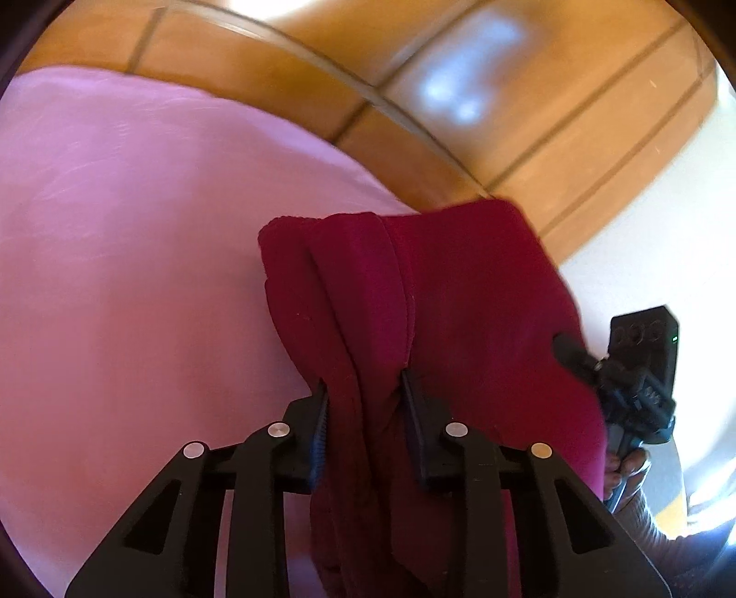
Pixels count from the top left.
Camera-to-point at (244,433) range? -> The point at (244,433) is at a depth of 5.5 inches.
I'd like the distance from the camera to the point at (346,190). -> The point at (346,190) sits 15.9 inches from the camera.
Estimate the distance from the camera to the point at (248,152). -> In camera coordinates, the point at (248,152) has a depth of 11.7 inches.
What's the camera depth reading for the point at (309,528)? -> From the lens, the point at (309,528) is about 4.8 inches away.
